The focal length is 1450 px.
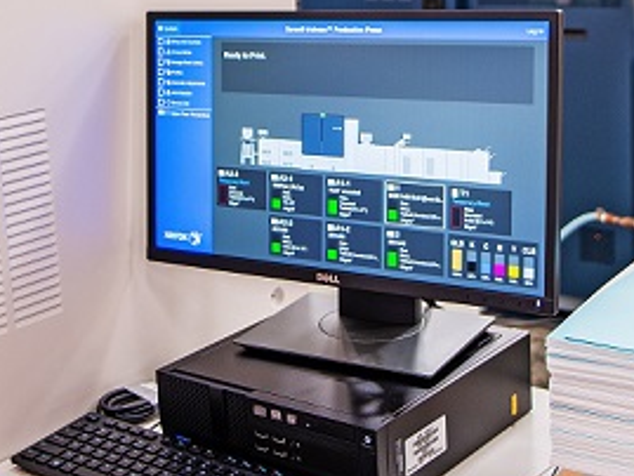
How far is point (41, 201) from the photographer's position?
1.64 metres

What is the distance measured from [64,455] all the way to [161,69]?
451 mm

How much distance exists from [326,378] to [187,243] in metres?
0.26

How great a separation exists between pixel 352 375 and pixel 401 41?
349 mm

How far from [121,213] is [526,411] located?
1.75 ft

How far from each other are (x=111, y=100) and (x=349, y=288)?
38 cm

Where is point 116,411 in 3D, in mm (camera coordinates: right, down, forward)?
(-234, 202, 1677)

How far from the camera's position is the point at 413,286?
1.52 metres

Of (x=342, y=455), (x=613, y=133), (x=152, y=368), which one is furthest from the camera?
(x=613, y=133)

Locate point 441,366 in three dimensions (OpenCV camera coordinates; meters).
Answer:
(0.13, 0.13, 1.51)

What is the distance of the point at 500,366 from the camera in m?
1.60

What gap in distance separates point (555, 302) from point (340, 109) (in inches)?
11.8

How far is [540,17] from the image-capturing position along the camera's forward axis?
4.61 ft

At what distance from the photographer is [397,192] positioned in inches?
59.5

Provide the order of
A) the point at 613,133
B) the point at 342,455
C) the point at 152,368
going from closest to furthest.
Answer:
the point at 342,455, the point at 152,368, the point at 613,133

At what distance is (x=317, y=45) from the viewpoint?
154cm

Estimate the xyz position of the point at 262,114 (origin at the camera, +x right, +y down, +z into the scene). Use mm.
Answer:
(-60, -135, 1591)

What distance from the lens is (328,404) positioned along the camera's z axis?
1447mm

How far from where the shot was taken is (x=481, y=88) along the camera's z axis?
4.75 feet

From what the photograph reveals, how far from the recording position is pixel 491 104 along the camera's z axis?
145cm

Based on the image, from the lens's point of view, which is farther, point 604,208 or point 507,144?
point 604,208

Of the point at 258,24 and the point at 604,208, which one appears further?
the point at 604,208

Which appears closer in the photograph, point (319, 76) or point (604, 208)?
point (319, 76)
